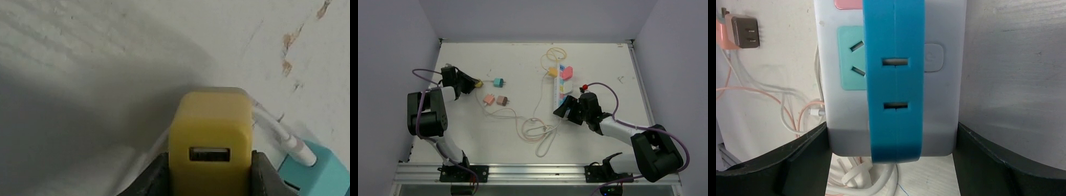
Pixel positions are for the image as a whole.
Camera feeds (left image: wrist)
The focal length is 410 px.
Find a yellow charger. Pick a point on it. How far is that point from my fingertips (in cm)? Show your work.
Where the fingertips would meet: pixel (213, 157), depth ≈ 14.8 cm
Yellow charger: pixel (208, 159), depth ≈ 12.2 cm
Forward = object depth - fingertip depth = 12.2 - 14.8 = -2.6 cm
Right of the fingertips ≈ 0.0 cm
Down from the fingertips ≈ -0.3 cm
Total distance = sqrt(forward^2 + right^2 + down^2) = sqrt((-2.6)^2 + 0.0^2 + (-0.3)^2) = 2.6 cm
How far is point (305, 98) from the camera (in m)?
0.231
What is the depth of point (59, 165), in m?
0.139
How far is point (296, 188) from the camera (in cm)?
21.7
